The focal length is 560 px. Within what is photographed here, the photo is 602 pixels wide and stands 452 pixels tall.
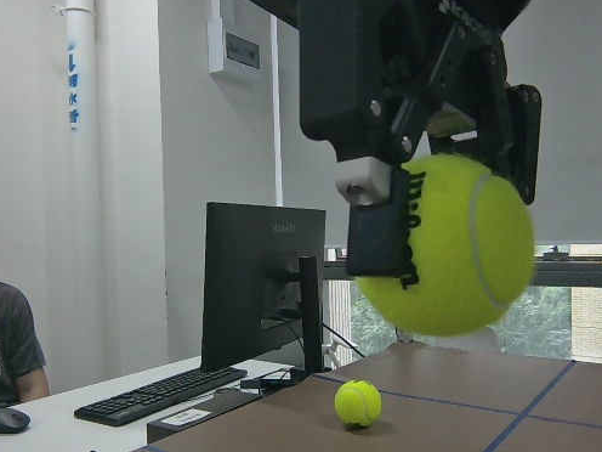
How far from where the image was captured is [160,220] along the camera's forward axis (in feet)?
7.811

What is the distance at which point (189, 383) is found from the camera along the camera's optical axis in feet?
4.553

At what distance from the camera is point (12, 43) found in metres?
2.394

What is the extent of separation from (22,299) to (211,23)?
1.612m

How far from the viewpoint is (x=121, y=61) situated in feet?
8.180

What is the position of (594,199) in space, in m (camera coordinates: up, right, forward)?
(0.101, 1.132, 2.171)

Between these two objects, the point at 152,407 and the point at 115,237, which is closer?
the point at 152,407

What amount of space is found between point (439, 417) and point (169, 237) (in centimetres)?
174.0

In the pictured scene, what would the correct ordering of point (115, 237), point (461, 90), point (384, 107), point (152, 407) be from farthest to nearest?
point (115, 237), point (152, 407), point (461, 90), point (384, 107)

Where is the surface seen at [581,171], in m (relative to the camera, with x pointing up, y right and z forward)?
(0.210, 1.093, 2.191)

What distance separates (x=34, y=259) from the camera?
2423mm

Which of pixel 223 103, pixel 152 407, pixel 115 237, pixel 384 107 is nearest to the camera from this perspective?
pixel 384 107

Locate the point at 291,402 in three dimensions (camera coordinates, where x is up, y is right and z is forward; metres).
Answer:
(-0.298, -0.015, 0.944)

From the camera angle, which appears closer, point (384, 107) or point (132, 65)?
point (384, 107)

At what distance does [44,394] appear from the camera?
152.3 centimetres

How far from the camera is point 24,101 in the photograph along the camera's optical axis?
2423mm

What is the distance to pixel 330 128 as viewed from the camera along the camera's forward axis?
21.7cm

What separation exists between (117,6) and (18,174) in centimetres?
84.6

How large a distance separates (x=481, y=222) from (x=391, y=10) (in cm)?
9.3

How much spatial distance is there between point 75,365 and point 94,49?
1.403 metres

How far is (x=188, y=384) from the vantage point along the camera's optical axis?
1.375 meters

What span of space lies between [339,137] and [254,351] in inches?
38.79

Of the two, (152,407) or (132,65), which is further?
(132,65)
